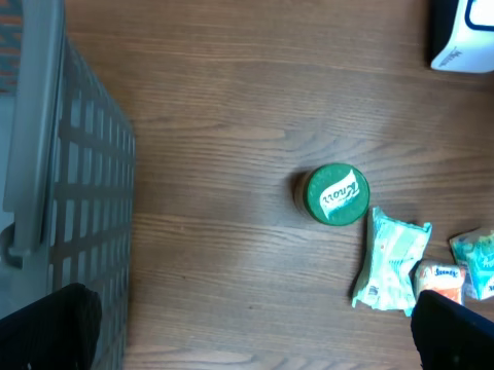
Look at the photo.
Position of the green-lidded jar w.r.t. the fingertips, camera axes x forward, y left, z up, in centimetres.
(24.0, -8.1, 2.9)
